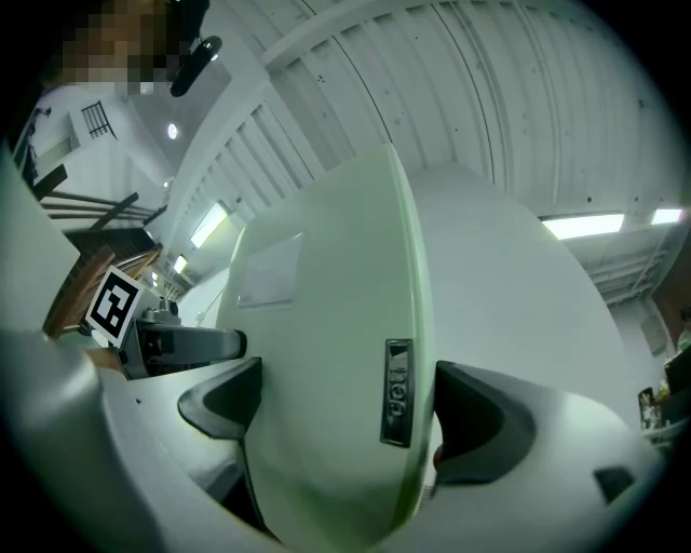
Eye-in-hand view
What's the range from the camera to the spot at pixel (272, 187)? Reply in plain English.
From the lens, the spot at pixel (272, 187) is about 1546 millimetres away.

Find the distance between the spot at pixel (471, 267) and the camera. Reply in plain English.
Judging by eye, the spot at pixel (471, 267) is 355 millimetres from the camera.

whats closer to the camera the spot at pixel (225, 147) or the spot at pixel (481, 246)
Reply in plain English.
In this photo, of the spot at pixel (225, 147) and the spot at pixel (481, 246), the one closer to the camera is the spot at pixel (481, 246).

Can you tell how far the spot at pixel (271, 196) is from the camera? Reply in plain English.
The camera sees the spot at pixel (271, 196) at a depth of 1615 millimetres.

what is distance of the spot at pixel (316, 127) to the camera
Reply in plain English.
The camera depth at the spot at pixel (316, 127) is 1090 millimetres.

Determine the distance from the spot at pixel (481, 246) to the spot at pixel (285, 131). Reply in plain English.
The spot at pixel (481, 246) and the spot at pixel (285, 131) sit about 1670 millimetres from each other.

How much is the distance from the spot at pixel (316, 127) to the spot at pixel (271, 196)? Reply in plain English.
Going straight from the spot at pixel (316, 127) to the spot at pixel (271, 196) covers 864 millimetres.

the depth at the spot at pixel (285, 131)? Reply in plain English.
The spot at pixel (285, 131) has a depth from the camera of 1114 millimetres.

